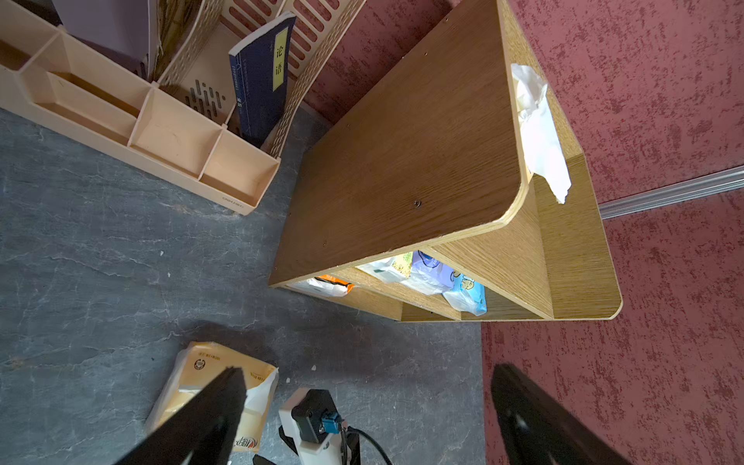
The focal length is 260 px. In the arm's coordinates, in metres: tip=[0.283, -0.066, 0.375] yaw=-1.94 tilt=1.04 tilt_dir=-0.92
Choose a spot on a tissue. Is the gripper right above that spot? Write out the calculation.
Tissue: at (541, 146)
Where the gripper would land: (195, 347)
Gap right in the image ≈ 0.228 m
Gap up in the image ≈ 0.192 m
Image right, in the arm's axes = (cos(yaw), sin(yaw)) = (cos(-1.94), sin(-1.94)) = (-0.361, -0.933)
Image up, in the arm's axes = (-sin(yaw), cos(yaw)) = (0.933, -0.361)
Move = gap right * image right + gap up * image up = 0.228 * (-0.361, -0.933) + 0.192 * (0.933, -0.361) = (0.097, -0.282) m
New position = tip + move = (0.283, -0.066) + (0.097, -0.282) = (0.380, -0.348) m
Distance to move = sqrt(0.097^2 + (-0.282)^2) = 0.298 m
Lined up (within 0.02 m)? 0.298 >= 0.02, so no
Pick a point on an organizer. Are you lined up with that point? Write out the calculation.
Organizer: at (164, 124)
Where the gripper would land: (195, 347)
Gap right in the image ≈ -0.089 m
Gap up in the image ≈ 0.265 m
Image right, in the arm's axes = (cos(yaw), sin(yaw)) = (cos(-1.94), sin(-1.94)) = (-0.361, -0.933)
Image up, in the arm's axes = (-sin(yaw), cos(yaw)) = (0.933, -0.361)
Move = gap right * image right + gap up * image up = -0.089 * (-0.361, -0.933) + 0.265 * (0.933, -0.361) = (0.279, -0.013) m
New position = tip + move = (0.283, -0.066) + (0.279, -0.013) = (0.562, -0.079) m
Distance to move = sqrt(0.279^2 + (-0.013)^2) = 0.279 m
Lined up (within 0.02 m)? 0.279 >= 0.02, so no
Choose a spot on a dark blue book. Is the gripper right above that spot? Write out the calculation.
Dark blue book: at (259, 55)
Where the gripper would land: (195, 347)
Gap right in the image ≈ -0.012 m, after correcting for the viewing angle (in raw pixels, the point is right of the landing spot)
Gap up in the image ≈ 0.343 m
Image right, in the arm's axes = (cos(yaw), sin(yaw)) = (cos(-1.94), sin(-1.94)) = (-0.361, -0.933)
Image up, in the arm's axes = (-sin(yaw), cos(yaw)) = (0.933, -0.361)
Move = gap right * image right + gap up * image up = -0.012 * (-0.361, -0.933) + 0.343 * (0.933, -0.361) = (0.324, -0.113) m
New position = tip + move = (0.283, -0.066) + (0.324, -0.113) = (0.607, -0.179) m
Distance to move = sqrt(0.324^2 + (-0.113)^2) = 0.343 m
Lined up (within 0.02 m)? 0.343 >= 0.02, so no
